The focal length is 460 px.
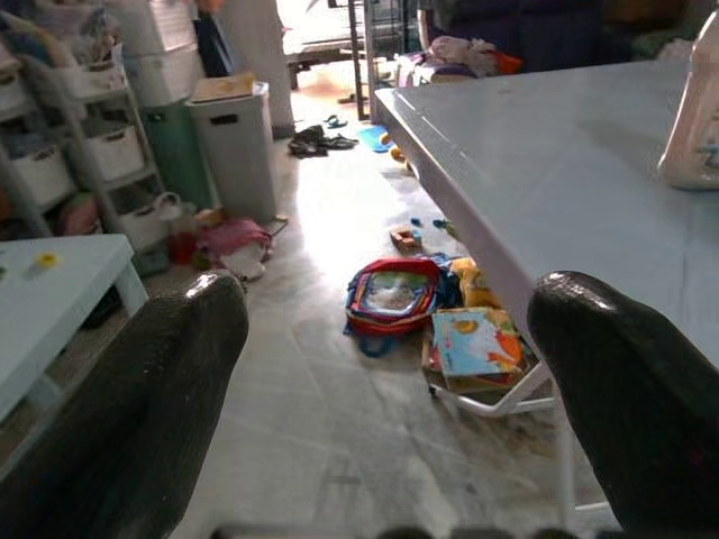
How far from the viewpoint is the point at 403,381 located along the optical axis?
109.2 cm

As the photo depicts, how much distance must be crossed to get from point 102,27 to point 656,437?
1.686 m

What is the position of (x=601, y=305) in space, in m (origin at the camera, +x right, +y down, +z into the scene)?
(0.042, 0.006, 0.079)

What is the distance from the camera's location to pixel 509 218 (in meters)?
0.338

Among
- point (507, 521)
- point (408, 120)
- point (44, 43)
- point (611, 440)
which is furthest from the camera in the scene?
point (44, 43)

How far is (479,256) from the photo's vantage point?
0.350m

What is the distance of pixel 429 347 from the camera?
1138 millimetres

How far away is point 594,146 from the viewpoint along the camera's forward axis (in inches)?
18.13

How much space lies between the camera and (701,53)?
31.3 centimetres

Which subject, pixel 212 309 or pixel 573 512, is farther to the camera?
pixel 573 512

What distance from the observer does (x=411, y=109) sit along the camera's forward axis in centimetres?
64.0

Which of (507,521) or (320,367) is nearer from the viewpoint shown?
(507,521)

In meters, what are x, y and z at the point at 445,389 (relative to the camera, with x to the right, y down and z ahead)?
(0.182, 0.262, 0.999)

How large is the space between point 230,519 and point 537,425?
641 millimetres

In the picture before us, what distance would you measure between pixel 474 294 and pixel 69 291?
94.4cm

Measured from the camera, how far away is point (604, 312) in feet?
0.256

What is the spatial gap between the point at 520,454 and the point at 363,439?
0.320 m

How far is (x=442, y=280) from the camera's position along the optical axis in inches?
51.64

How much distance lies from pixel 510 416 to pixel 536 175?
0.716m

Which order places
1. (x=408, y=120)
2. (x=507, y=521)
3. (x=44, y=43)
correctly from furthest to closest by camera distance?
(x=44, y=43) > (x=507, y=521) > (x=408, y=120)

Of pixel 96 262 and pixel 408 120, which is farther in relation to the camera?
pixel 96 262

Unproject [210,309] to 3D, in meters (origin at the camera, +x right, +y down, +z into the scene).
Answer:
(-0.027, 0.007, 0.081)
